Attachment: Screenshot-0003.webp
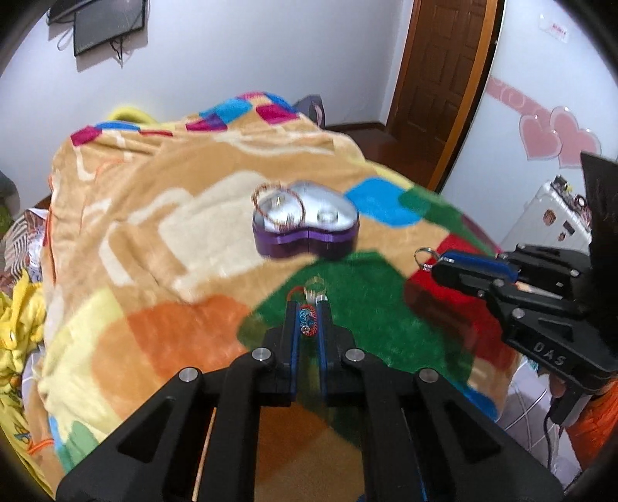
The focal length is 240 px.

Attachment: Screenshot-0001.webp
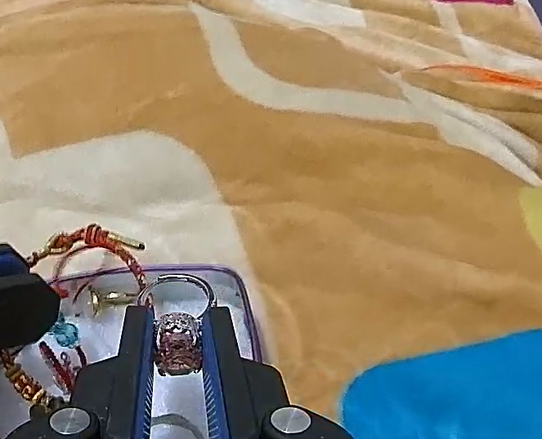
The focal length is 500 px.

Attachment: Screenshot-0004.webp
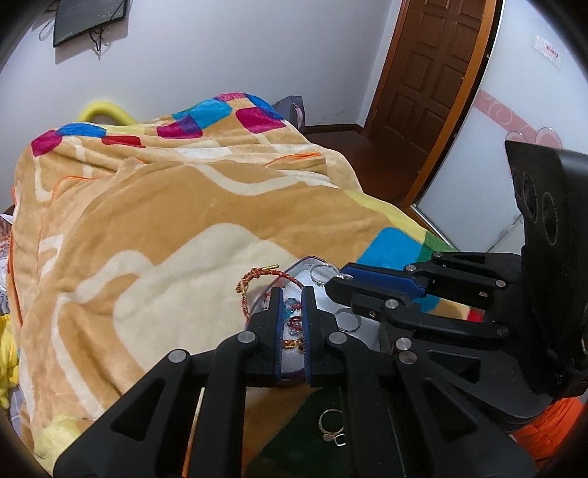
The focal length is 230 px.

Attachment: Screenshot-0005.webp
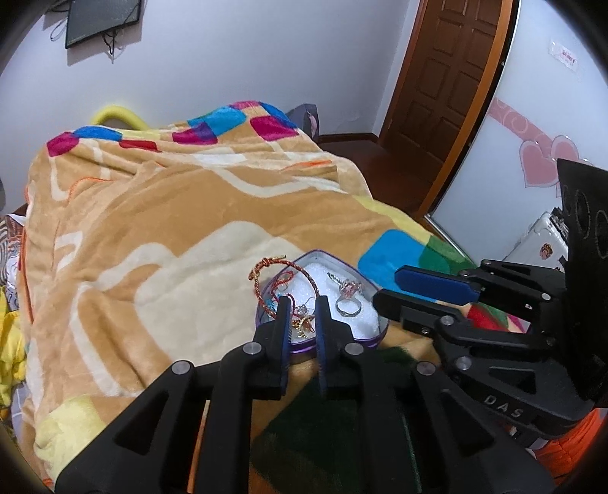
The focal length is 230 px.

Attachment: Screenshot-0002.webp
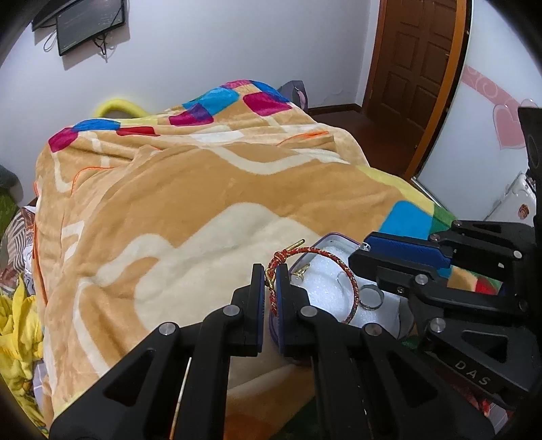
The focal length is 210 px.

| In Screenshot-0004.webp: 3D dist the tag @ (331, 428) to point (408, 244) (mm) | 214 |
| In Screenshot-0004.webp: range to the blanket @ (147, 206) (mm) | 193 |
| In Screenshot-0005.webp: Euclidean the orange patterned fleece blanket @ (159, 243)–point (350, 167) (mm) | 433 |
